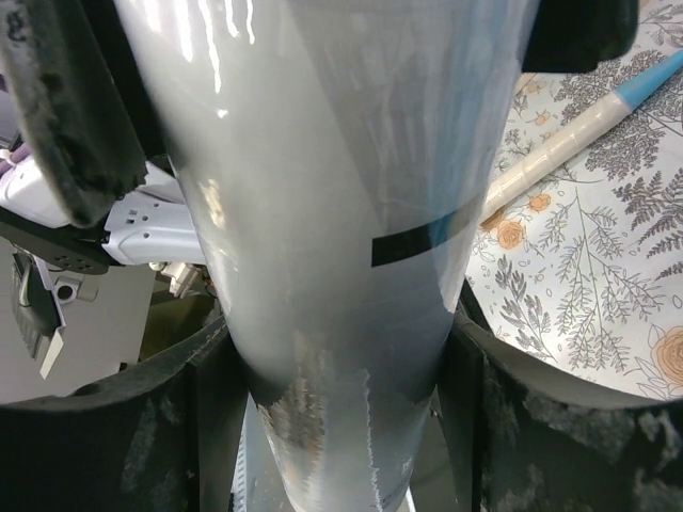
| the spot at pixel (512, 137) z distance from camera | 17.3 in. |
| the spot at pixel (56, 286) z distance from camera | 22.6 in. |
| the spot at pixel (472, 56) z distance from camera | 2.2 in. |
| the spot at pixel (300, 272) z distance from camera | 2.8 in. |
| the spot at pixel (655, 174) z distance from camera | 12.2 in. |
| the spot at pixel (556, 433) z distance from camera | 2.4 in. |
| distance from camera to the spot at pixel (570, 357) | 12.5 in. |
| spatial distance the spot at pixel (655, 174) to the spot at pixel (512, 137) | 6.1 in. |
